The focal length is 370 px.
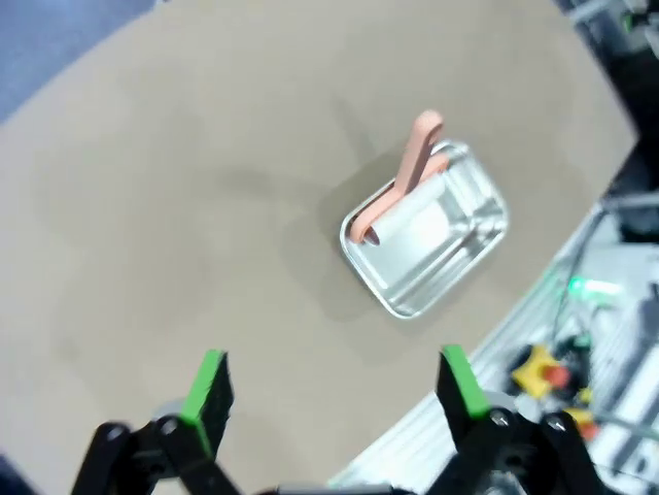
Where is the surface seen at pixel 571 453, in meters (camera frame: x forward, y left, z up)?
(0.074, -0.065, -0.053)

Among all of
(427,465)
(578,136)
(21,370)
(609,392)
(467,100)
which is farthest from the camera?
(609,392)

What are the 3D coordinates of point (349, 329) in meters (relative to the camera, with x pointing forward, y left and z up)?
(0.414, -0.024, -0.085)

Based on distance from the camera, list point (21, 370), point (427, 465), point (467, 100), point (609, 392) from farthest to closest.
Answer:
point (609, 392)
point (427, 465)
point (467, 100)
point (21, 370)

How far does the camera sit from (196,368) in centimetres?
37.3

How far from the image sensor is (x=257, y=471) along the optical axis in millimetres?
387

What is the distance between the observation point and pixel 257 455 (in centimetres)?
38.7

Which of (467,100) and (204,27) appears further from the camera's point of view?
(467,100)

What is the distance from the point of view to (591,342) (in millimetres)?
636

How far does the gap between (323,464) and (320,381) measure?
0.11 metres

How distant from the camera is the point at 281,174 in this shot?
39.7cm

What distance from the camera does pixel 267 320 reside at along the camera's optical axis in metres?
0.39

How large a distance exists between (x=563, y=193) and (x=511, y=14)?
31.7 centimetres

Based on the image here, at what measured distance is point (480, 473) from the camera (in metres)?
0.07

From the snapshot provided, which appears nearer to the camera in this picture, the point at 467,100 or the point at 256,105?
the point at 256,105

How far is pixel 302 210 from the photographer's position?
0.40 metres

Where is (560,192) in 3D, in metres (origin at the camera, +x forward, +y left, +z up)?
(0.498, -0.360, 0.094)

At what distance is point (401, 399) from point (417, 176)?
0.27 metres

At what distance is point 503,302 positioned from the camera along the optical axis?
0.47m

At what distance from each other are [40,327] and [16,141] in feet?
0.72

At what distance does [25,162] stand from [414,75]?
493 millimetres

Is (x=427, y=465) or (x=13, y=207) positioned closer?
(x=13, y=207)

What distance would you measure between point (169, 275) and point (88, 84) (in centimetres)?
24.9
